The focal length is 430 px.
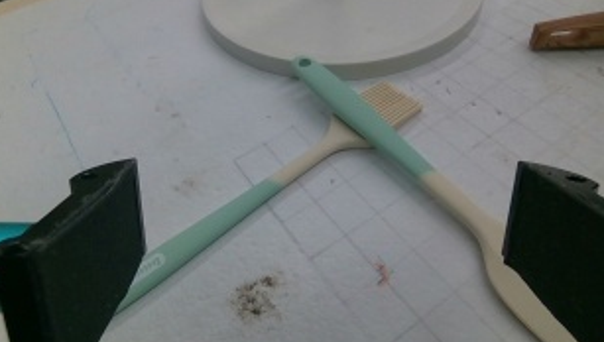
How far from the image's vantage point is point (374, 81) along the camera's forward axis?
26.0 centimetres

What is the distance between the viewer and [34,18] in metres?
0.334

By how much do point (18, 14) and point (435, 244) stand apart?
369mm

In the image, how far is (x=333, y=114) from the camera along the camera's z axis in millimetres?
236

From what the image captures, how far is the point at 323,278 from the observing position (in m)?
0.186

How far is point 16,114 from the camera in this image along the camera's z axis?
0.859 ft

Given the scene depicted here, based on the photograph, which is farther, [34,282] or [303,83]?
[303,83]

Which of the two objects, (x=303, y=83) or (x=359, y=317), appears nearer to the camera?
(x=359, y=317)

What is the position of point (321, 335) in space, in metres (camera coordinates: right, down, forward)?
(0.008, 0.065, 0.171)

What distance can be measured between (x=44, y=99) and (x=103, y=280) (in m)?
0.243

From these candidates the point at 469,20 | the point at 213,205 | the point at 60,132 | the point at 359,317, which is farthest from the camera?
the point at 469,20

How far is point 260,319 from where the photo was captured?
17.6cm

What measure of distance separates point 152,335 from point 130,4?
0.271m

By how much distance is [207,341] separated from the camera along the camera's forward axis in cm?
17.2

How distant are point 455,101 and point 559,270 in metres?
0.176

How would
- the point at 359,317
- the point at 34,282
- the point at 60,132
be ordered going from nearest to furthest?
the point at 34,282 → the point at 359,317 → the point at 60,132

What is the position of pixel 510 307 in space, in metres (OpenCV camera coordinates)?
(0.081, 0.053, 0.171)

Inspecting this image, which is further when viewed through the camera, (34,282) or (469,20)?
(469,20)

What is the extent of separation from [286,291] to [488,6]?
0.248 meters

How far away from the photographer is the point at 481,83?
0.255 m

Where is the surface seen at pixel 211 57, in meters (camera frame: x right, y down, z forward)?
(-0.062, -0.077, 0.285)

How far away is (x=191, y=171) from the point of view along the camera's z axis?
225 mm

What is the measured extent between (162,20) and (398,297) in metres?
0.262
